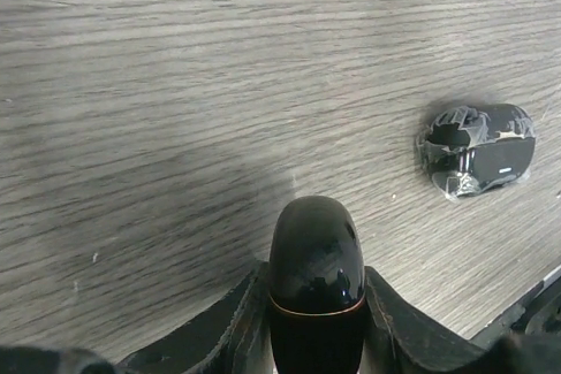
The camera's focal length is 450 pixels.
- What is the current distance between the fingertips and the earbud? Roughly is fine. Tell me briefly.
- 4 cm.
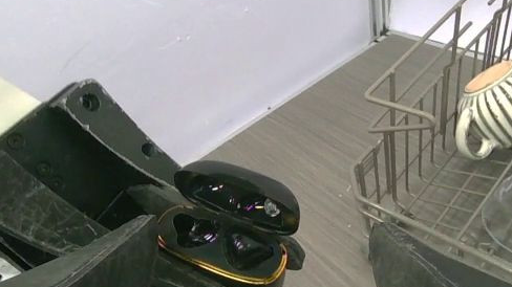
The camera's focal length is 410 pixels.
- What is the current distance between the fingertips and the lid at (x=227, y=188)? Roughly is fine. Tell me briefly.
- 2 cm.
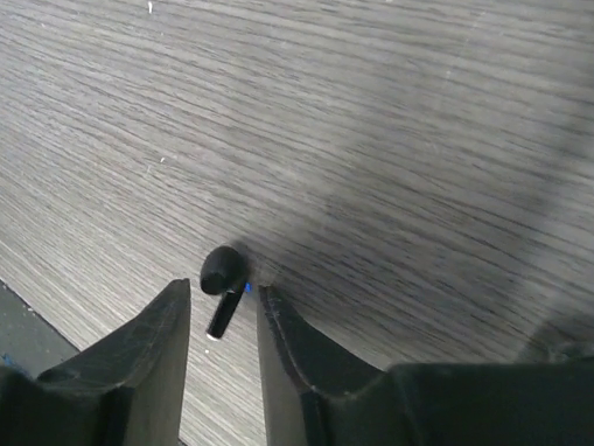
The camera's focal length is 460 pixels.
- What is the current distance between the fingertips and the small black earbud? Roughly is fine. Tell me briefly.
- 1 cm.
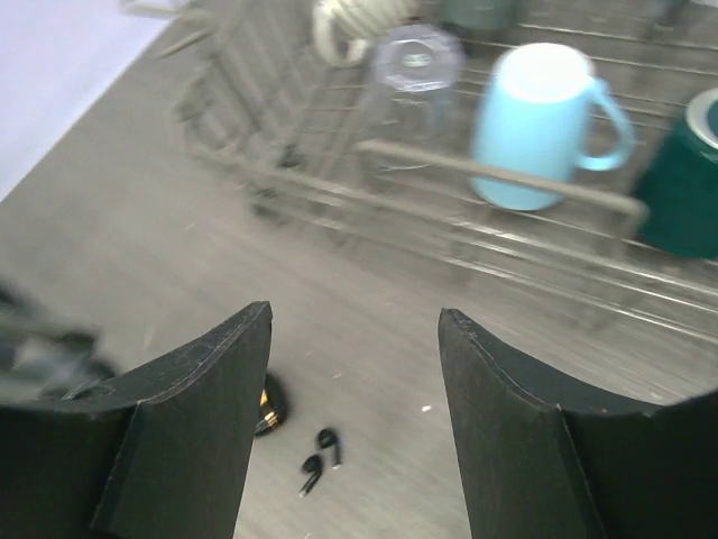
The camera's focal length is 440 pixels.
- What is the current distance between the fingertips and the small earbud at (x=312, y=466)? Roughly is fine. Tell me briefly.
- 24 cm.
